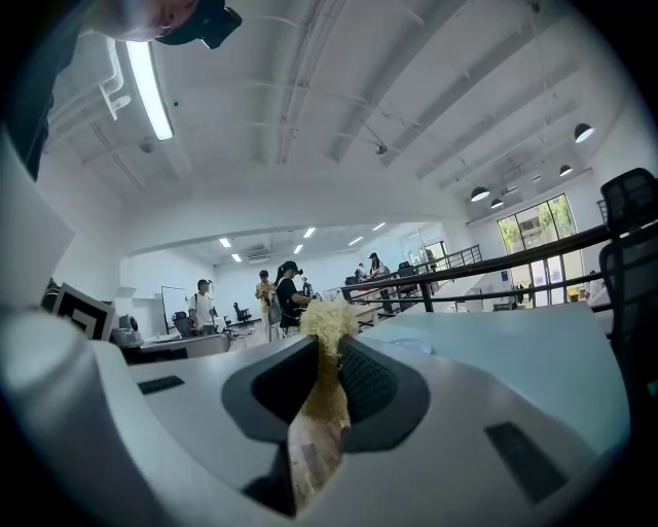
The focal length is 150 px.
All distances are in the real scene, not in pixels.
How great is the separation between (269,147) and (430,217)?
4538 millimetres

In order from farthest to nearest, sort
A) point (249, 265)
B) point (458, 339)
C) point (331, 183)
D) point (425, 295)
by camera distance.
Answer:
1. point (249, 265)
2. point (331, 183)
3. point (425, 295)
4. point (458, 339)

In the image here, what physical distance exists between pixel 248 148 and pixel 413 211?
4.077m

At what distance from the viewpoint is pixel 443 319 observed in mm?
773

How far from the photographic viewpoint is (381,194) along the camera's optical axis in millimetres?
3455

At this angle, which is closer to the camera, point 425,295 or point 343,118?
point 425,295

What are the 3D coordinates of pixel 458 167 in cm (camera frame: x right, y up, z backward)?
(398.6, 279.1, -352.4)

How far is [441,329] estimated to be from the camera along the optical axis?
26.11 inches

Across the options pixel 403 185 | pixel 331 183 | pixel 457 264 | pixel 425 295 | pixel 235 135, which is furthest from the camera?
pixel 457 264

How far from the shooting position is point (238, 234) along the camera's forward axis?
2084 mm

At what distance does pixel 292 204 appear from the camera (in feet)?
8.150

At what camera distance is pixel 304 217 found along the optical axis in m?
2.520

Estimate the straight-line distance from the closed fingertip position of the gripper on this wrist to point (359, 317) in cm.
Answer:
157.8

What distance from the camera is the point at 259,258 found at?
5854mm

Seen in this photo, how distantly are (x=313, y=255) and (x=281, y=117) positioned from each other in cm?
447.1

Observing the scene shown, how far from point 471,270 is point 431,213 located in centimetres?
422.0

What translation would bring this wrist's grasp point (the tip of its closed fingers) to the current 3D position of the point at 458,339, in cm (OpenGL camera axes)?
(58.1, -31.0, -41.3)

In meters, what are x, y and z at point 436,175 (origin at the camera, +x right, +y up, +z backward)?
(3.426, 2.618, -3.995)

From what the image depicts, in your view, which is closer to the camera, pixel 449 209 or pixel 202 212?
pixel 202 212

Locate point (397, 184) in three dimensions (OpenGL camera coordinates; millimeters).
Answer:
(1869, 1992, -3793)

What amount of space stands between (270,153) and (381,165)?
2.810 metres

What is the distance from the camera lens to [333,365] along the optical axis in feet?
0.306

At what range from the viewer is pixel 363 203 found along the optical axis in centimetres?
313.7

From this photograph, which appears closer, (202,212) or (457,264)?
(202,212)

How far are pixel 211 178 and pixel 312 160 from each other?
1.930m

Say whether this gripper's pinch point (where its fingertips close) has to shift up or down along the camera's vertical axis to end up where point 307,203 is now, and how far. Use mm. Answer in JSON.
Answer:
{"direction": "up", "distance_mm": 1005}

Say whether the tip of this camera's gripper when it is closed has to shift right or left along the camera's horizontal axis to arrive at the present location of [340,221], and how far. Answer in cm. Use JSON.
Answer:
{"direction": "right", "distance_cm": 22.7}
